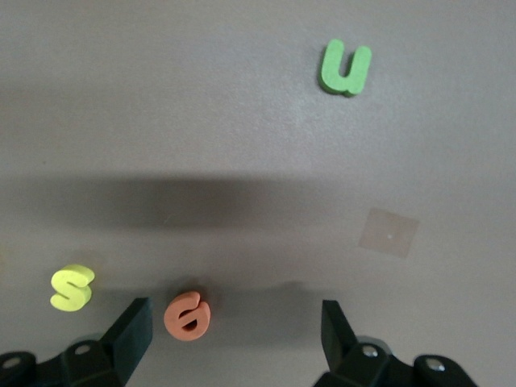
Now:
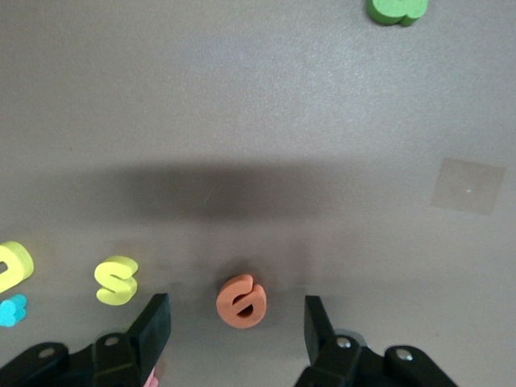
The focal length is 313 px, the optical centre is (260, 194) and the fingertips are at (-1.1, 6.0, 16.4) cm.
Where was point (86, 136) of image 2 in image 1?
[61, 153]
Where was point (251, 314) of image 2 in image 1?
[194, 328]
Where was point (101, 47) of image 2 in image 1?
[85, 78]
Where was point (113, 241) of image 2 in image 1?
[73, 250]
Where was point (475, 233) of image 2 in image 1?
[393, 273]
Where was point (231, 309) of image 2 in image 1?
[177, 322]
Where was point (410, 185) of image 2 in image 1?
[343, 227]
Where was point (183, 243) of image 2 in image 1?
[139, 257]
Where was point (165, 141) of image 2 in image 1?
[134, 166]
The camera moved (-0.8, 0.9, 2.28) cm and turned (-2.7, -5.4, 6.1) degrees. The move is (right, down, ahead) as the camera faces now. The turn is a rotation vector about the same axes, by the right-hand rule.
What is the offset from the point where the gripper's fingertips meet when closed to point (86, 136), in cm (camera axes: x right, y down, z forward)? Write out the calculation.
In image 1: (61, 153)
Lens distortion: small
With the camera's turn undone = (61, 153) rotated by (2.7, 5.4, -6.1) degrees = (95, 159)
Parallax in y = 159 − 136 = 23 px
Pixels from centre = 159 − 194 = -35 px
Depth = (focal length × move down − pixels from centre × move ahead) / parallax = (313 × 0.9 − (-35) × 2.28) / 23 = (281.7 − (-79.8)) / 23 = 361.5 / 23 = 15.7 cm
Right of the camera = (x − centre x) × depth / focal length = (86 − 260) × 15.7 / 313 = -8.7 cm
Down from the camera = (y − centre y) × depth / focal length = (136 − 194) × 15.7 / 313 = -2.9 cm
From the fingertips = (right, down, depth) − fingertips = (-8.7, -2.9, 15.7) − (-1.1, 6.0, 16.4) = (-7.6, -8.9, -0.7) cm
Between the fingers? no
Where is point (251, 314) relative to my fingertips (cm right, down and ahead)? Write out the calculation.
In image 1: (194, 328)
Lens distortion: small
With the camera's turn undone = (194, 328) rotated by (2.7, 5.4, -6.1) degrees = (238, 314)
Parallax in x = 238 − 251 = -13 px
Pixels from centre = 238 − 260 = -22 px
Depth = (focal length × move right − pixels from centre × move ahead) / parallax = (313 × (-0.8) − (-22) × 2.28) / (-13) = (-250.4 − (-50.16)) / (-13) = -200.24 / (-13) = 15.4 cm
Right of the camera = (x − centre x) × depth / focal length = (251 − 260) × 15.4 / 313 = -0.4 cm
Down from the camera = (y − centre y) × depth / focal length = (314 − 194) × 15.4 / 313 = 5.9 cm
From the fingertips = (right, down, depth) − fingertips = (-0.4, 5.9, 15.4) − (-1.1, 6.0, 16.4) = (0.7, -0.1, -1.0) cm
Between the fingers? yes
